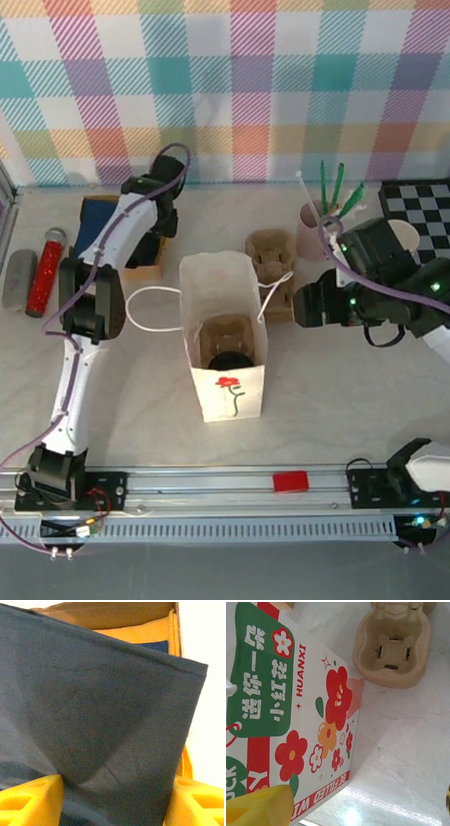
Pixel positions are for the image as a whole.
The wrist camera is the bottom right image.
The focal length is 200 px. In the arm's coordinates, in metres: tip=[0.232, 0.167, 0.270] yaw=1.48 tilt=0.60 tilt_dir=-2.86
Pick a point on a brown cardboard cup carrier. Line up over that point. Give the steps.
Brown cardboard cup carrier: at (392, 644)
Where the gripper would land: (404, 755)
Offset right in the picture ≈ -0.009 m
Offset up in the picture ≈ 0.181 m
Picture right, in the arm's axes = (cos(yaw), sin(yaw)) = (cos(1.48), sin(1.48)) = (0.091, 0.996)
Picture up, in the arm's axes = (-sin(yaw), cos(yaw)) = (-0.996, 0.091)
Move = offset right × picture right + offset up × picture up = -0.009 × (0.091, 0.996) + 0.181 × (-0.996, 0.091) = (-0.181, 0.008) m
Goal = tip + move = (0.232, 0.167) + (-0.181, 0.008) = (0.051, 0.175) m
Length of the move = √((-0.181)² + 0.008²) = 0.181 m
Lined up before the move (within 0.02 m)? 0.181 ≥ 0.02, so no
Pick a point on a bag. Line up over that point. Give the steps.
Bag: at (284, 715)
Where the gripper would land: (404, 755)
Offset right in the picture ≈ -0.090 m
Offset up in the picture ≈ 0.049 m
Picture right, in the arm's axes = (cos(yaw), sin(yaw)) = (cos(1.48), sin(1.48)) = (0.091, 0.996)
Picture up, in the arm's axes = (-sin(yaw), cos(yaw)) = (-0.996, 0.091)
Move = offset right × picture right + offset up × picture up = -0.090 × (0.091, 0.996) + 0.049 × (-0.996, 0.091) = (-0.057, -0.085) m
Goal = tip + move = (0.232, 0.167) + (-0.057, -0.085) = (0.175, 0.082) m
Length of the move = √((-0.057)² + (-0.085)²) = 0.102 m
Lined up before the move (within 0.02 m)? 0.102 ≥ 0.02, so no
